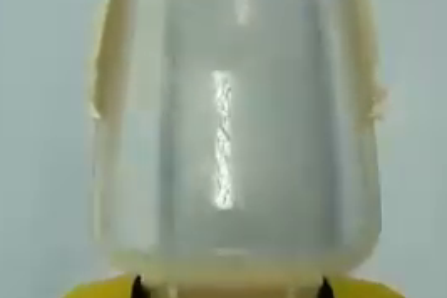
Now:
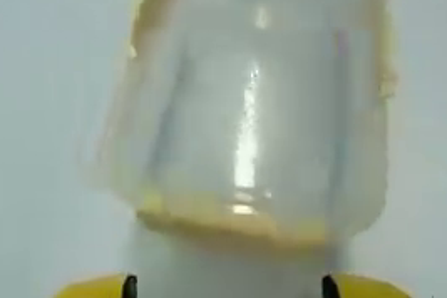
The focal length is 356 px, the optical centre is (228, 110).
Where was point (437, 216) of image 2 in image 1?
[390, 8]
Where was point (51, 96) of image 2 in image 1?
out of view
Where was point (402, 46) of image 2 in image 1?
out of view
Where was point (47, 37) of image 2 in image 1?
out of view
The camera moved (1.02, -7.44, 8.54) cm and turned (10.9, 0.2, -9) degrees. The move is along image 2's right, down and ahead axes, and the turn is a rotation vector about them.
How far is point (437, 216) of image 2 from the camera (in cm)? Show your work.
Match in image 1: (390, 8)
Lens distortion: too large to triangulate
Depth ≈ 18.0 cm
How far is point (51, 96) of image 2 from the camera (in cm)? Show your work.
Match in image 1: out of view, so can't triangulate
Depth ≈ 22.4 cm
